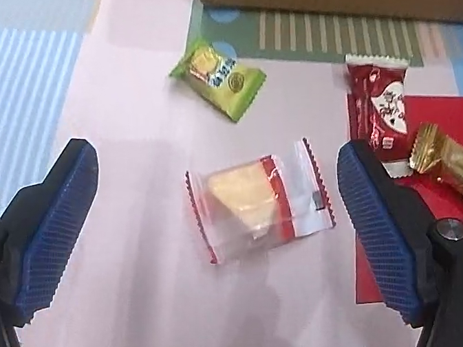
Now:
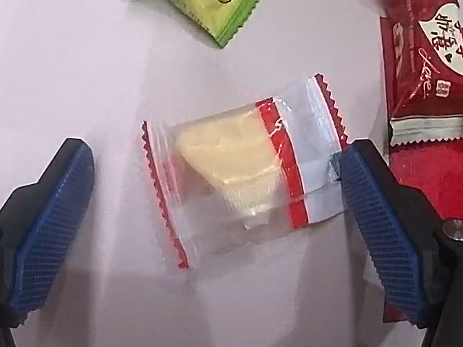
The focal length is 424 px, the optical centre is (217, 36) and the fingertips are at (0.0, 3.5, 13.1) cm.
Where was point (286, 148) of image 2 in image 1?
[280, 188]
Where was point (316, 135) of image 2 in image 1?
[301, 179]
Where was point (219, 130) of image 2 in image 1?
[236, 176]
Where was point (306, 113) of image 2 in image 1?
[294, 165]
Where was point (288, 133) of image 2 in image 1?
[281, 178]
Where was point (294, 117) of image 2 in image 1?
[286, 167]
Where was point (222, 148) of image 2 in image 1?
[238, 187]
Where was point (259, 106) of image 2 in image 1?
[262, 161]
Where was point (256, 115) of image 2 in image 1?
[260, 166]
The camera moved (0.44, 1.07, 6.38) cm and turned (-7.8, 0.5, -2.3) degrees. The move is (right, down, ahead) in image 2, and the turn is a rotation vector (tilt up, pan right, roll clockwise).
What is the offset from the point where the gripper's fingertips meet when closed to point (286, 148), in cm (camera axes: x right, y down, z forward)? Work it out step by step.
Same point in image 1: (280, 188)
Lens distortion: too large to triangulate
Depth by eye ≈ 11.1 cm
Right of the camera = (x - centre x) * depth / focal length = (286 - 217) * 11.1 / 424 = 1.8 cm
Down from the camera = (y - centre y) * depth / focal length = (148 - 36) * 11.1 / 424 = 2.9 cm
From the fingertips = (right, down, depth) - fingertips = (1.8, 2.9, 11.1) - (0.0, 3.5, 13.1) = (1.8, -0.6, -2.0) cm
Would the fingertips close on that exact spot? yes
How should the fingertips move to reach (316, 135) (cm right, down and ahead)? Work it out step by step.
Same point in image 1: (301, 179)
Lens distortion: too large to triangulate
Depth by eye ≈ 11.9 cm
Right of the camera ≈ 2.9 cm
Down from the camera ≈ 2.9 cm
From the fingertips = (right, down, depth) - fingertips = (2.9, 2.9, 11.9) - (0.0, 3.5, 13.1) = (2.9, -0.6, -1.2) cm
Would the fingertips close on that exact spot? maybe
